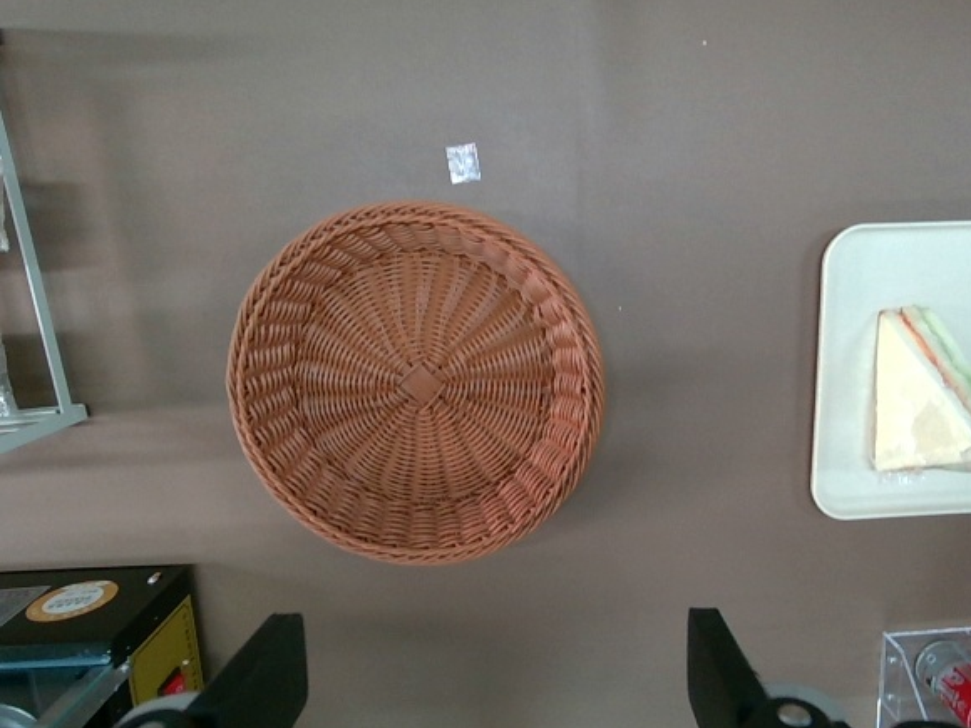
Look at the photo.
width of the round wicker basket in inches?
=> 11.4 in
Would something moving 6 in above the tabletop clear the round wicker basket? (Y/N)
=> Y
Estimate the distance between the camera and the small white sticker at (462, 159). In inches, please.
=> 20.8 in
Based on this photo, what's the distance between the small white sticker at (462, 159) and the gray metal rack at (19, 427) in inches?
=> 16.1 in
